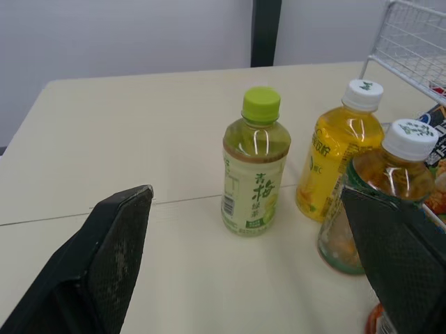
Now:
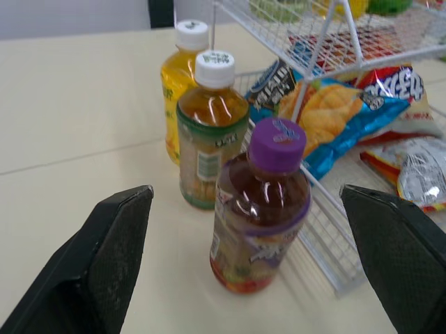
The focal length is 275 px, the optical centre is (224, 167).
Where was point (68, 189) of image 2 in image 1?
[204, 232]
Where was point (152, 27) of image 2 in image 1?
[252, 65]
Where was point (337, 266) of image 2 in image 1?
out of view
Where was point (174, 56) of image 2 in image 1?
[336, 113]
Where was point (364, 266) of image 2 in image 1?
on the gripper
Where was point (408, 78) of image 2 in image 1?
out of view
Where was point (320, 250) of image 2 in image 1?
out of view
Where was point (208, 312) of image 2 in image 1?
out of view
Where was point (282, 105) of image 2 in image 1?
[442, 168]
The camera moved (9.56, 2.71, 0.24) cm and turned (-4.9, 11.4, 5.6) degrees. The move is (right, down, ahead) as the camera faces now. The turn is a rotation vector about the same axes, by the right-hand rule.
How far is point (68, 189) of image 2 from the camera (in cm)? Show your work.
In image 1: (204, 232)
Lens distortion: small
With the camera's turn undone = (204, 232) rotated by (4.9, -11.4, -5.6) degrees = (154, 214)
Disparity in x = 154 − 68 = 86 px
Pixels from centre = 154 − 224 = -70 px
Depth = (focal length × move right − pixels from centre × move ahead) / disparity = (275 × 9.56 − (-70) × 0.24) / 86 = (2629 − (-16.8)) / 86 = 2645.8 / 86 = 30.8 cm
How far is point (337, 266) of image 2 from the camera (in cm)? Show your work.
In image 1: out of view, so can't triangulate
Estimated depth ≈ 26.0 cm
